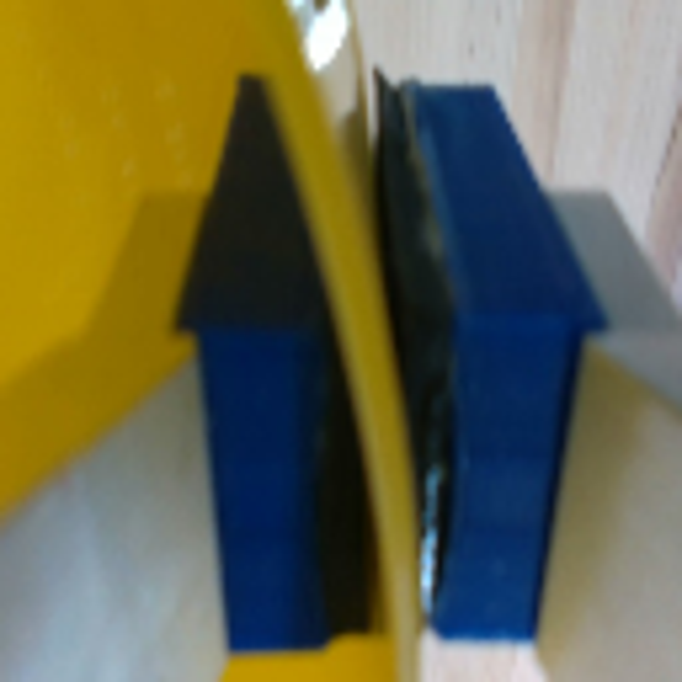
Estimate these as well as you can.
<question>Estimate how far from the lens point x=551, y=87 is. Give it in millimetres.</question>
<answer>about 372 millimetres</answer>
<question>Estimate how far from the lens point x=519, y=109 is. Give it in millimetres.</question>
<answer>about 374 millimetres</answer>
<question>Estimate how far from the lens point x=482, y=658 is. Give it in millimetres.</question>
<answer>about 576 millimetres</answer>
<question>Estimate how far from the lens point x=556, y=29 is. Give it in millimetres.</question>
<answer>about 358 millimetres</answer>
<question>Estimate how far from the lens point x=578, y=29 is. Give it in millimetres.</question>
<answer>about 360 millimetres</answer>
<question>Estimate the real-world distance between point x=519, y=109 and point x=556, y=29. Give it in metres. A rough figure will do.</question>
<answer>about 0.04 metres</answer>
